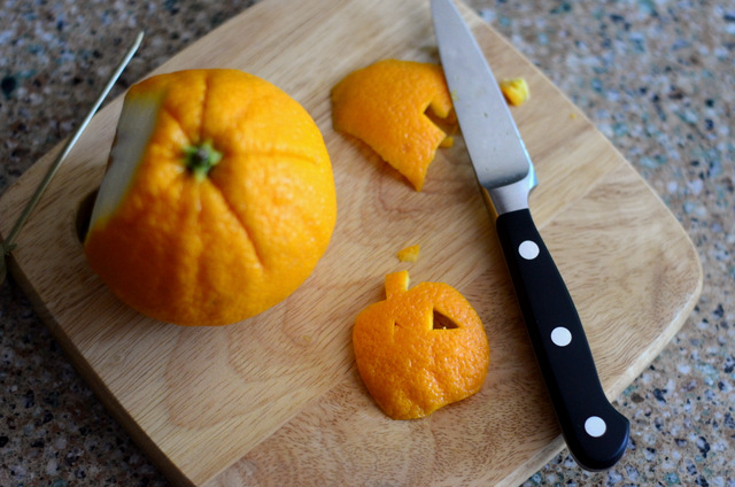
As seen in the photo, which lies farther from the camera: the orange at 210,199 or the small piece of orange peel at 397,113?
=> The small piece of orange peel.
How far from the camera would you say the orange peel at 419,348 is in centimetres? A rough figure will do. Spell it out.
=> Thirty-six centimetres.
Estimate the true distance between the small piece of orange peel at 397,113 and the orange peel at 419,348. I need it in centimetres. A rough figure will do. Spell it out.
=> Nine centimetres.
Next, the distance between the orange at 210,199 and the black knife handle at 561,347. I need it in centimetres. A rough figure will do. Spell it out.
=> Fourteen centimetres.
